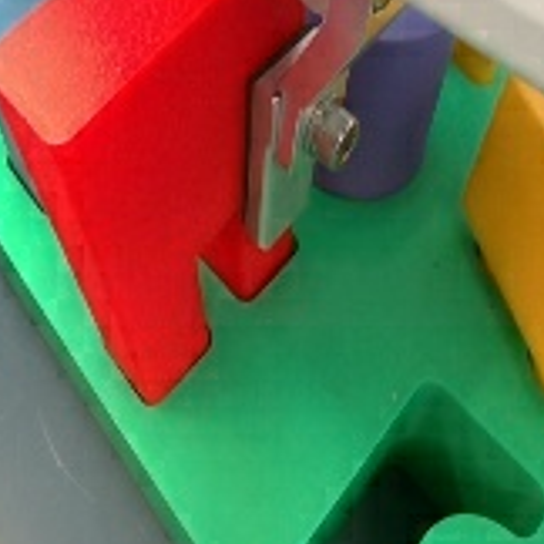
**Question:** Compute the depth of pixel <515, 226> in camera coordinates. Measure in inches.
**Answer:** Pixel <515, 226> sits about 6.1 in away.

**Question:** Could you estimate how far pixel <253, 491> is from the camera? Measure in inches.
**Answer:** I'd say 5.7 in.

**Question:** Roughly how far is pixel <169, 451> from pixel <404, 434> in the actual scene? Measure in inches.
**Answer:** That's roughly 3.0 in.

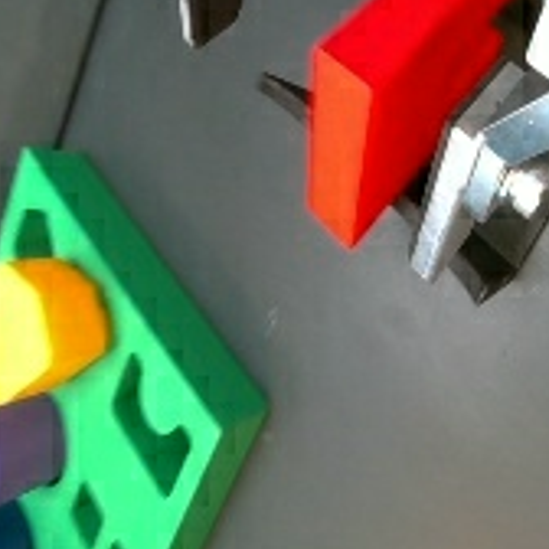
**Question:** Compute the depth of pixel <194, 472> in camera coordinates. Measure in inches.
**Answer:** Pixel <194, 472> sits about 11.8 in away.

**Question:** Could you estimate how far pixel <348, 50> is from the camera? Measure in inches.
**Answer:** I'd say 6.2 in.

**Question:** Roughly how far is pixel <263, 334> from pixel <348, 50> in the actual scene? Measure in inches.
**Answer:** That's roughly 7.6 in.

